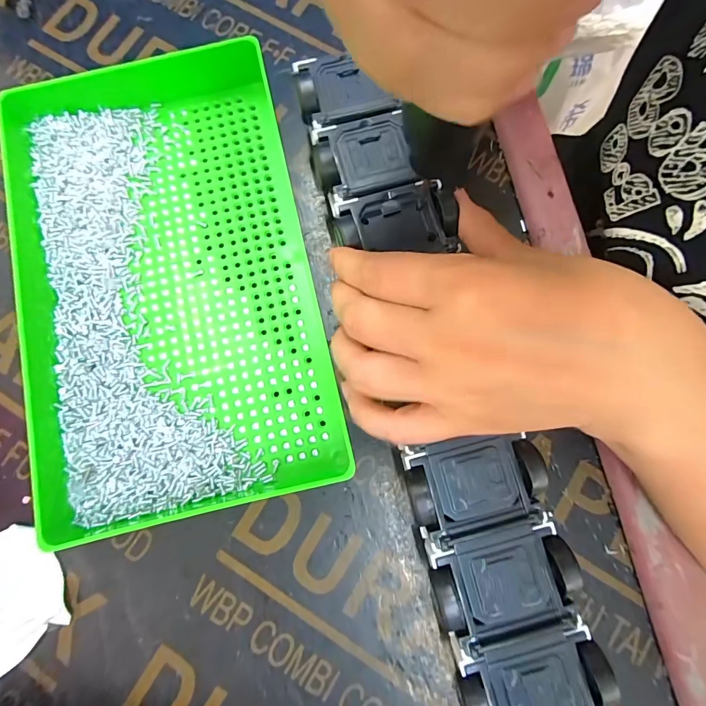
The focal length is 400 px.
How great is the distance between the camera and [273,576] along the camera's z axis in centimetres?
21.7

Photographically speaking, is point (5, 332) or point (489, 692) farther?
point (5, 332)

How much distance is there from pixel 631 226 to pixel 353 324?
164 millimetres

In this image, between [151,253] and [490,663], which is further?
[151,253]

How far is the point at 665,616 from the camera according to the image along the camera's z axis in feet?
0.671

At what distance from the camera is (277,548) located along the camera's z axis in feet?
0.715

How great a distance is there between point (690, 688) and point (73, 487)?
315mm

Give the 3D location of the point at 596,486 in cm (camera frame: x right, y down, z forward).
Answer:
(13.3, 7.3, 22.2)

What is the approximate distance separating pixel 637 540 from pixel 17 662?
12.68 inches

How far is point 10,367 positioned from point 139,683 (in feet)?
0.610

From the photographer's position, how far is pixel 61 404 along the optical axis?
20.8cm

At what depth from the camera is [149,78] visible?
8.98 inches

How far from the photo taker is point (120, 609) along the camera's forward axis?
8.43 inches

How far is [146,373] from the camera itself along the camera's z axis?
220mm

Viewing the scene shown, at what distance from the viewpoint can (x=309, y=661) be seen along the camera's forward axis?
21.0 cm

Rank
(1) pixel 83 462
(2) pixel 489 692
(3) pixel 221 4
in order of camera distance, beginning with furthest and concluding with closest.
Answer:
(3) pixel 221 4 > (1) pixel 83 462 > (2) pixel 489 692

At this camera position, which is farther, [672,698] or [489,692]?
[672,698]

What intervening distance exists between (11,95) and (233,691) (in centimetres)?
33.8

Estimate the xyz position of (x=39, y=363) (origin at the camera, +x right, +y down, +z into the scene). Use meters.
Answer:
(-0.164, 0.005, 0.211)

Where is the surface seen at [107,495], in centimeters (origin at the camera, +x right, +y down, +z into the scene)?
(-12.2, 7.0, 20.2)

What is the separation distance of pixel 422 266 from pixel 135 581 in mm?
218

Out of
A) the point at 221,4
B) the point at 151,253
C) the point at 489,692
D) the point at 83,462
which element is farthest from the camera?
the point at 221,4

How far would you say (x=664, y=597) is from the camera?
20.3cm
